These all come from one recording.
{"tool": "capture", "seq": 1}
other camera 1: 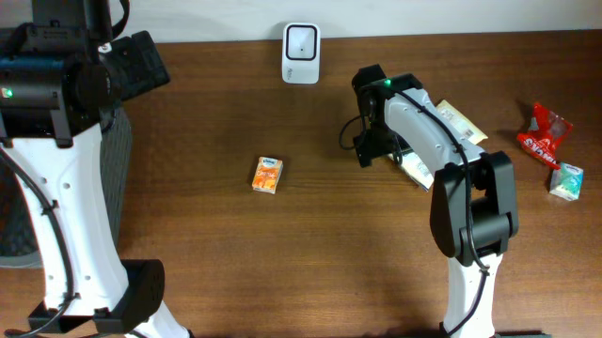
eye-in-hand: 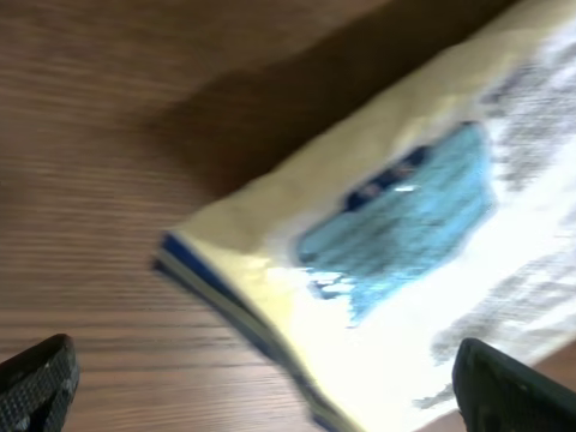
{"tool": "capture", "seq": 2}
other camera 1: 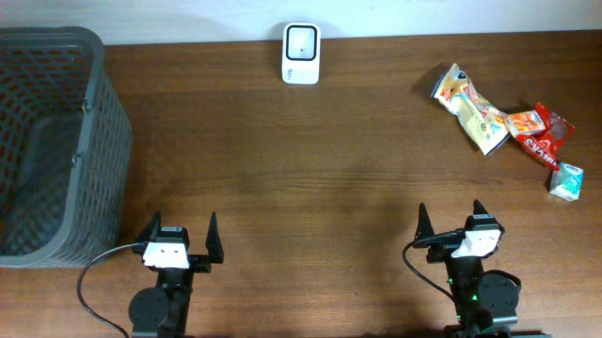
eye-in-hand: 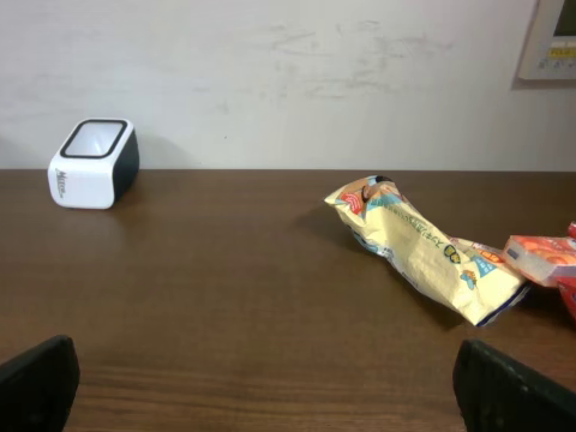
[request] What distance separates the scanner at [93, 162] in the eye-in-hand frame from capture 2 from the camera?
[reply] It's about 0.485 meters away.
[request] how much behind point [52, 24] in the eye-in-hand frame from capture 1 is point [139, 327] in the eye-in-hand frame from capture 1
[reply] It's 0.044 meters deeper.
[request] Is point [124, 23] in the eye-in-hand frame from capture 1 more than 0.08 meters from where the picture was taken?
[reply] yes
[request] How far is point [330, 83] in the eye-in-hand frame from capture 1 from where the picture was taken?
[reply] Its depth is about 0.122 meters.
